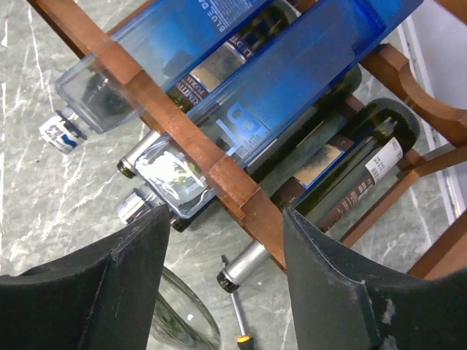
The blue bottle at 255,105 stays put while the dark green labelled bottle at 285,149 is moved to it. Is that move closer to the camera or farther from the camera? -> Closer
From the gripper's point of view, is the blue bottle at 255,105 more than 1.4 centimetres off center from its aim line? (yes/no) -> Yes
Toward which side of the picture must the dark green labelled bottle at 285,149 be pushed to come into line with the gripper? -> Left
